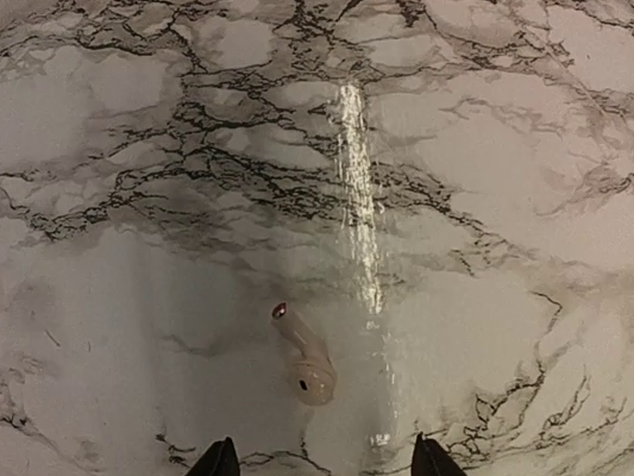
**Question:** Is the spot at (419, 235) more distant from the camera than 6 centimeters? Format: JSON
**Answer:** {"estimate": true}

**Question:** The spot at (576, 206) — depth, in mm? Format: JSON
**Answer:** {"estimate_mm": 135}

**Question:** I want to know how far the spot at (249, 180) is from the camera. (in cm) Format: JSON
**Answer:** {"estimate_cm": 13.1}

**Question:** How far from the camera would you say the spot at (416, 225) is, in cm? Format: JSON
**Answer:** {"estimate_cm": 13.2}

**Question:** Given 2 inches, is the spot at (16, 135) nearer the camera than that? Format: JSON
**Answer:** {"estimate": false}

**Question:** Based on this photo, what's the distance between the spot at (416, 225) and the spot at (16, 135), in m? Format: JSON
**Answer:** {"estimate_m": 0.160}

